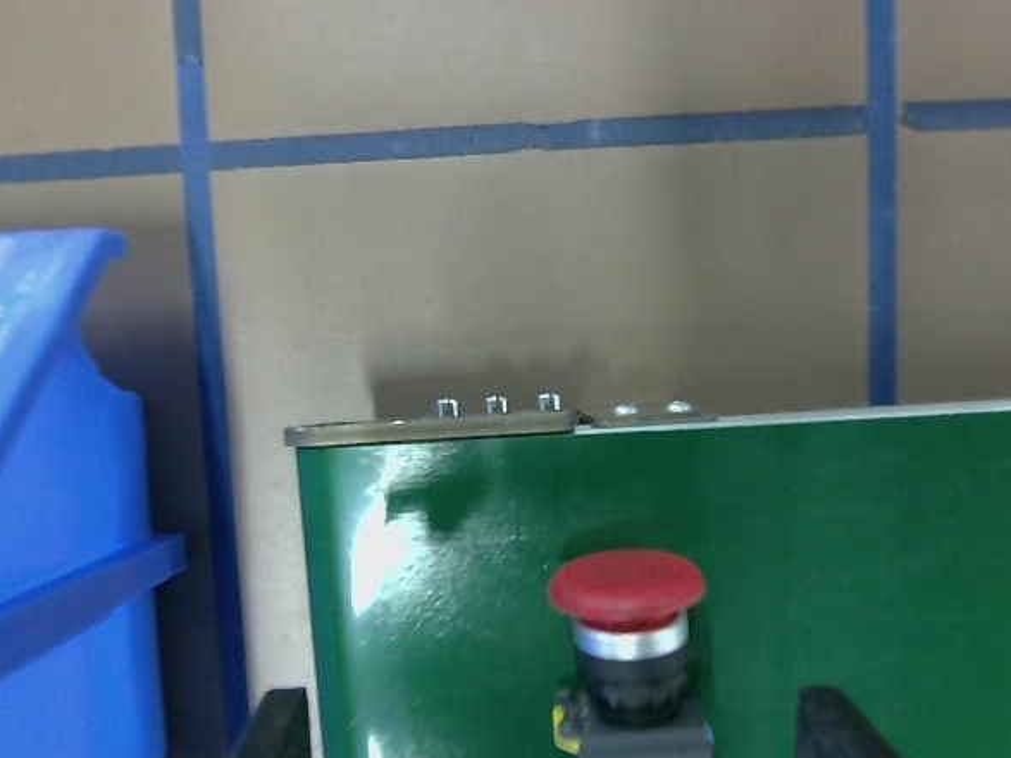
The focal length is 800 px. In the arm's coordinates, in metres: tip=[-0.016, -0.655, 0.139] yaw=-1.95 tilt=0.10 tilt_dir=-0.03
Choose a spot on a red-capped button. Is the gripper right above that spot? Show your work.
Red-capped button: at (626, 590)
Going straight down, the gripper lands at: (553, 617)
Offset right in the picture: about 0.019 m
Offset up in the picture: about 0.010 m
Picture right, in the arm's axes = (cos(yaw), sin(yaw)) = (cos(-1.95), sin(-1.95)) = (-0.370, -0.929)
Picture up, in the arm's axes = (-sin(yaw), cos(yaw)) = (0.929, -0.370)
Move = offset right * picture right + offset up * picture up = 0.019 * (-0.370, -0.929) + 0.010 * (0.929, -0.370) = (0.002, -0.021) m
Target = tip + move = (-0.016, -0.655) + (0.002, -0.021) = (-0.014, -0.676) m
Length of the move = sqrt(0.002^2 + (-0.021)^2) = 0.021 m
Lined up (within 0.02 m)? 0.021 >= 0.02, so no
